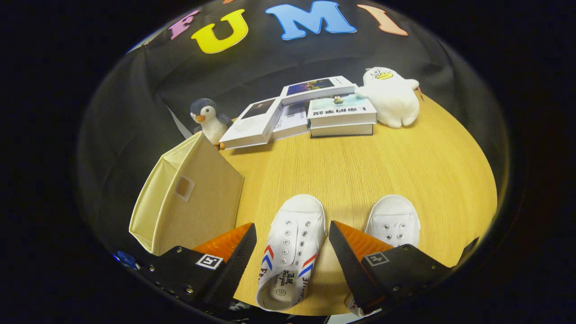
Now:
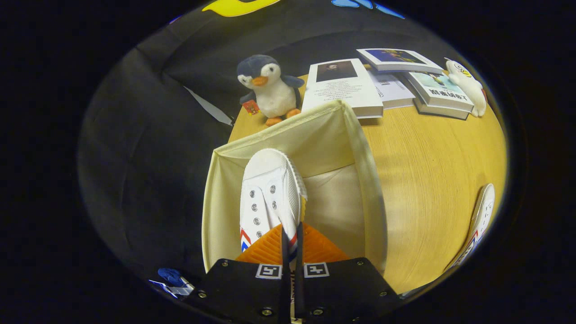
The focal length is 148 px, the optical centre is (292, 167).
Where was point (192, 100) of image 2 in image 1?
[173, 123]
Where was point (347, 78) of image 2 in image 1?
[259, 114]
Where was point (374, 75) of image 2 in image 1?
[288, 109]
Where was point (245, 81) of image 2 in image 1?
[193, 117]
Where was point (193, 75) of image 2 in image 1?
[177, 102]
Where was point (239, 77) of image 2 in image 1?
[190, 114]
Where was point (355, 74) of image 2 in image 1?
[266, 111]
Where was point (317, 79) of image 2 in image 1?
[243, 117]
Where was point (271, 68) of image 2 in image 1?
[207, 109]
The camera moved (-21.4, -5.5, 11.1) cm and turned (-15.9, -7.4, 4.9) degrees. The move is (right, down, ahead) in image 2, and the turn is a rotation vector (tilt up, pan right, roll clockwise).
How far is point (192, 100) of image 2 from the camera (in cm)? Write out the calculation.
In image 1: (173, 123)
Lens distortion: too large to triangulate
Depth by eye ≈ 64.8 cm
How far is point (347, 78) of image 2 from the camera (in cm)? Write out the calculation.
In image 1: (259, 114)
Lens distortion: too large to triangulate
Depth by eye ≈ 28.4 cm
